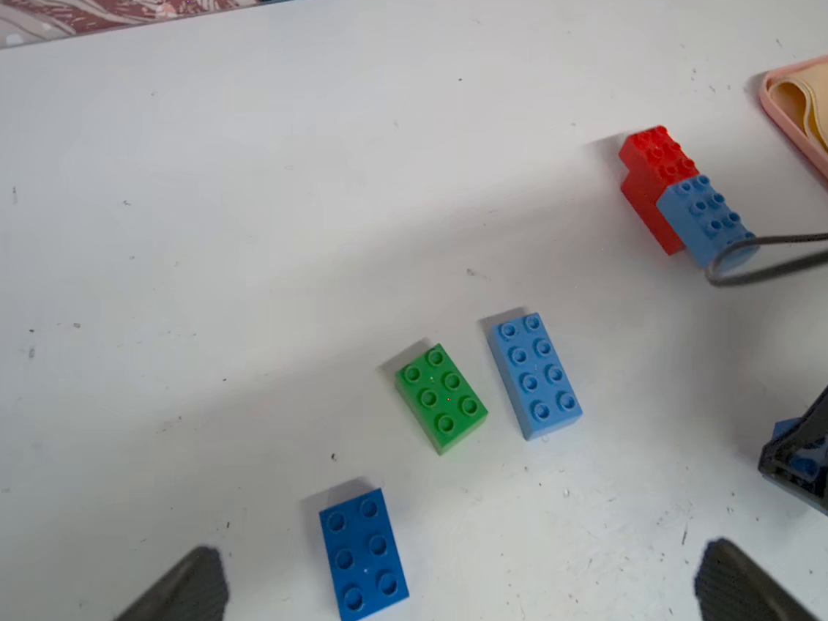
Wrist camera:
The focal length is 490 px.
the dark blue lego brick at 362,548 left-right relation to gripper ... left
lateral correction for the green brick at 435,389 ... left
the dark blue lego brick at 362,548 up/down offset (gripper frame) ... down: 4.9 inches
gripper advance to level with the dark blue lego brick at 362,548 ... 3.7 inches
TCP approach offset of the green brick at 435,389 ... 6.3 inches
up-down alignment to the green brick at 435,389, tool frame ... down: 3.4 inches
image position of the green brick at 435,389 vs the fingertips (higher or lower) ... higher
